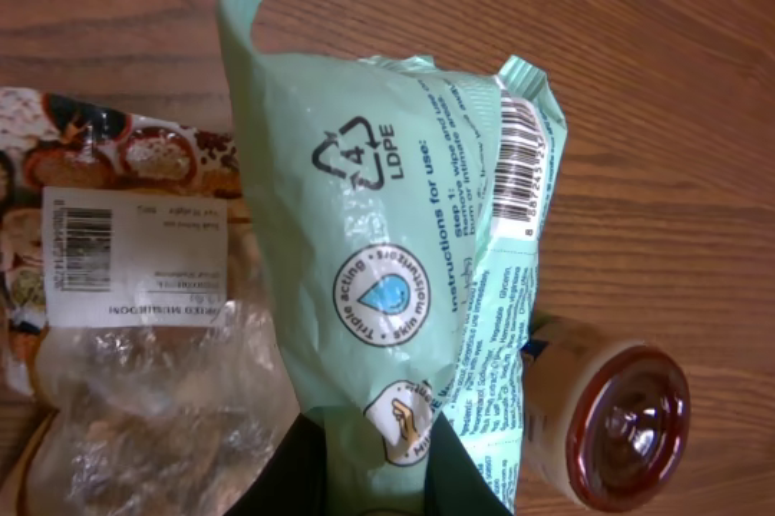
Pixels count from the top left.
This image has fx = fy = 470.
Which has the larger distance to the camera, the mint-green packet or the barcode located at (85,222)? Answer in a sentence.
I think the barcode.
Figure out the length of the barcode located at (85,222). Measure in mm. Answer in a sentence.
I'd put the barcode located at (85,222) at 24 millimeters.
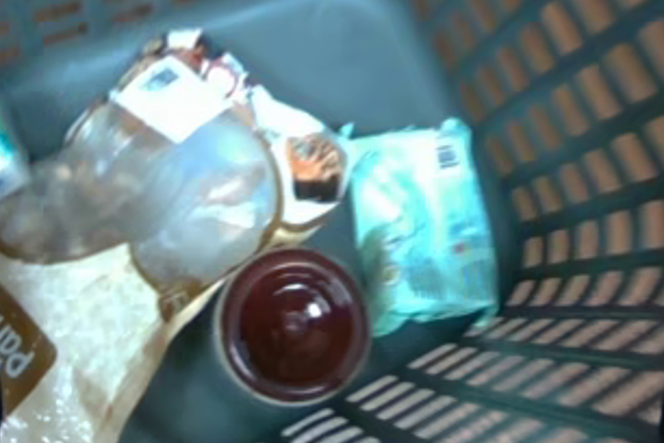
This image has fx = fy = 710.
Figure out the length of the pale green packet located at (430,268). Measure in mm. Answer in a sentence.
I'd put the pale green packet located at (430,268) at 104 millimeters.
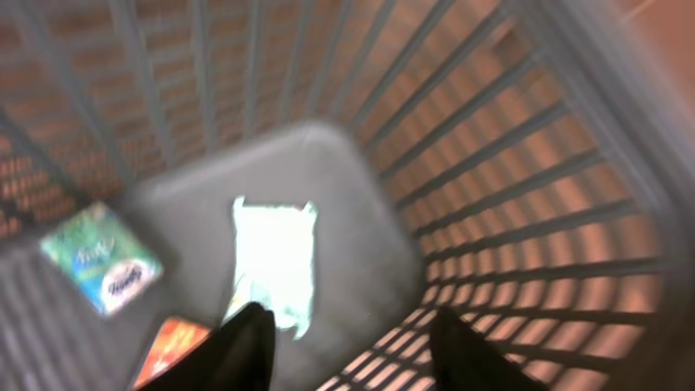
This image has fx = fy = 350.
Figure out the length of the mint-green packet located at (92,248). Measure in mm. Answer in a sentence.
I'd put the mint-green packet located at (92,248) at 77 millimeters.
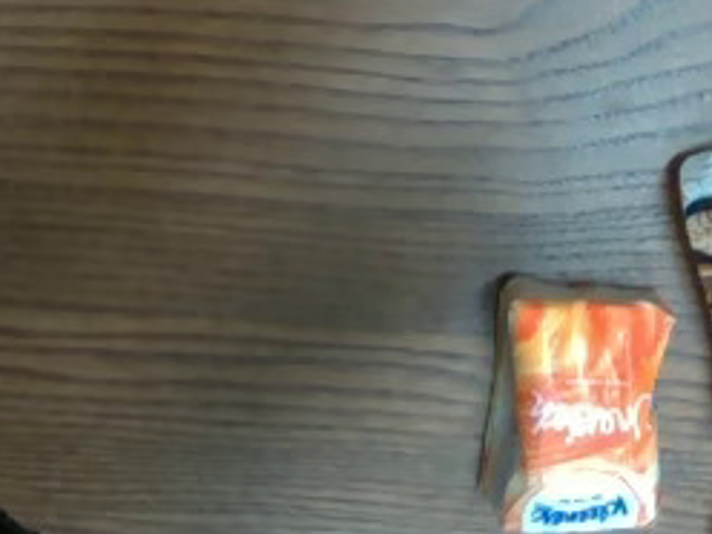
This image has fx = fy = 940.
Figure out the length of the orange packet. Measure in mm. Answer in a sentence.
I'd put the orange packet at 74 millimeters.
